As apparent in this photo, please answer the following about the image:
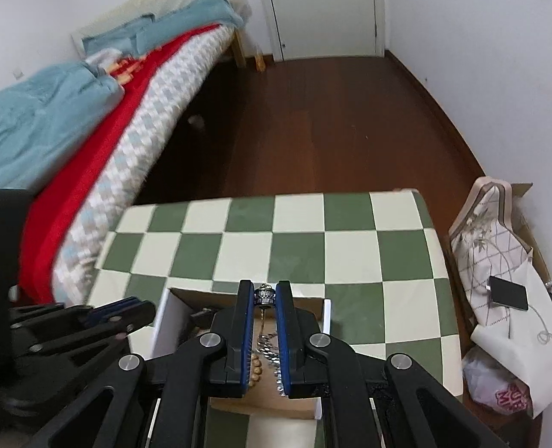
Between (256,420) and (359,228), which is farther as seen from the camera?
(359,228)

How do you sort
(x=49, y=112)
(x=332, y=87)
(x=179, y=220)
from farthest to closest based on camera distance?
(x=332, y=87)
(x=49, y=112)
(x=179, y=220)

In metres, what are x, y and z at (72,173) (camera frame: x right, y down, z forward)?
(-0.516, -0.128, 0.517)

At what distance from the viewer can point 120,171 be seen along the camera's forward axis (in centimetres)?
55.1

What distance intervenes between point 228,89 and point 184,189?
977 mm

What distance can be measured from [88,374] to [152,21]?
2.255 meters

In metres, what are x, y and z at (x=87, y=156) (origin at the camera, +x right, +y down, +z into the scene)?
(-0.495, -0.178, 0.553)

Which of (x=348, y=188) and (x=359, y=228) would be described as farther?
(x=348, y=188)

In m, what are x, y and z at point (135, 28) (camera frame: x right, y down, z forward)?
(-1.065, -1.515, 1.408)

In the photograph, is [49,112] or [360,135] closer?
[49,112]

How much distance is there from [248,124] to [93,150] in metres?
0.938

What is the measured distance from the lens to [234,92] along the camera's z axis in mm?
1640

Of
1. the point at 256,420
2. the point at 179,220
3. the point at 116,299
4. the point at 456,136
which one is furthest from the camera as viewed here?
the point at 456,136

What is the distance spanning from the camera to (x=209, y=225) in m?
0.415

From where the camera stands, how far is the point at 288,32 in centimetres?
168.3

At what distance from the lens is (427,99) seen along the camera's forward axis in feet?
4.114

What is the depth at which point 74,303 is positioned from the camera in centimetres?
37.2

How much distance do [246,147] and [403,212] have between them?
992mm

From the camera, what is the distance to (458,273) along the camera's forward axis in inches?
23.82

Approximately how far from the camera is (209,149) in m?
1.282

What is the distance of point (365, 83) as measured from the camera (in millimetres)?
1502

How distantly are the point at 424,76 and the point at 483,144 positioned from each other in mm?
697

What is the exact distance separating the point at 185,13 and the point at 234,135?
105.1 centimetres
